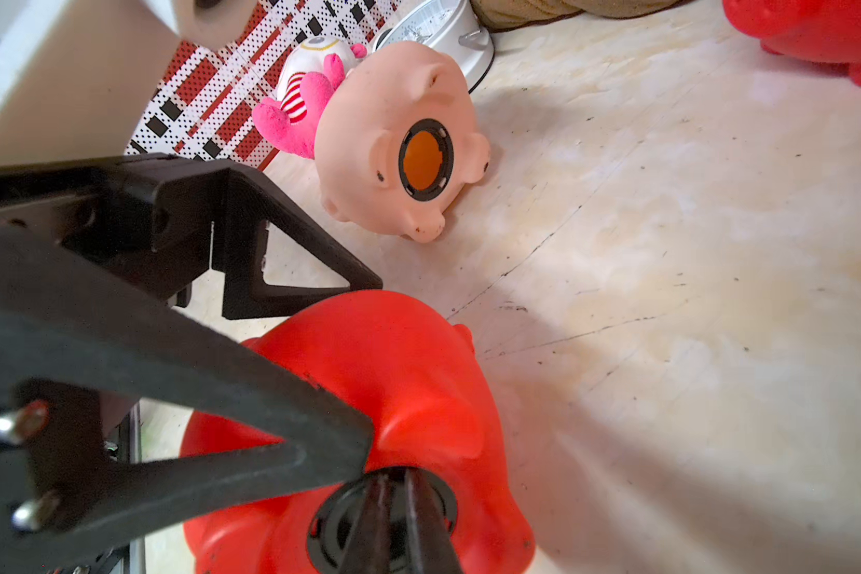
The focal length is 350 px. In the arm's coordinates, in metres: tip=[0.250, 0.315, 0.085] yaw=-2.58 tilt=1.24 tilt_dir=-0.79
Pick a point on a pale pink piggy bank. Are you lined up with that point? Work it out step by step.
Pale pink piggy bank: pixel (401, 148)
Going straight down, the gripper lands at: (394, 504)
Gap right in the picture ≈ 0.007 m
Gap up in the picture ≈ 0.174 m
Picture right, in the arm's axes = (cos(yaw), sin(yaw)) = (cos(-2.58), sin(-2.58)) = (-0.846, -0.533)
Picture up, in the arm's axes = (-sin(yaw), cos(yaw)) = (0.533, -0.846)
Move = gap right · picture right + gap up · picture up = 0.007 · (-0.846, -0.533) + 0.174 · (0.533, -0.846) = (0.087, -0.151) m
New position = tip + move = (0.250, 0.315) + (0.087, -0.151) = (0.337, 0.164) m
Length of the move = √(0.087² + (-0.151)²) = 0.174 m
Lined up (within 0.02 m)? 0.174 ≥ 0.02, so no
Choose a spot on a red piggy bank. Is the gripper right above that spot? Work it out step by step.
Red piggy bank: pixel (789, 35)
Going straight down, the gripper lands at: (394, 504)
Gap right in the picture ≈ 0.170 m
Gap up in the picture ≈ 0.146 m
Picture right, in the arm's axes = (cos(yaw), sin(yaw)) = (cos(-2.58), sin(-2.58)) = (-0.846, -0.533)
Picture up, in the arm's axes = (-sin(yaw), cos(yaw)) = (0.533, -0.846)
Move = gap right · picture right + gap up · picture up = 0.170 · (-0.846, -0.533) + 0.146 · (0.533, -0.846) = (-0.066, -0.214) m
New position = tip + move = (0.250, 0.315) + (-0.066, -0.214) = (0.184, 0.101) m
Length of the move = √((-0.066)² + (-0.214)²) = 0.224 m
Lined up (within 0.02 m)? 0.224 ≥ 0.02, so no
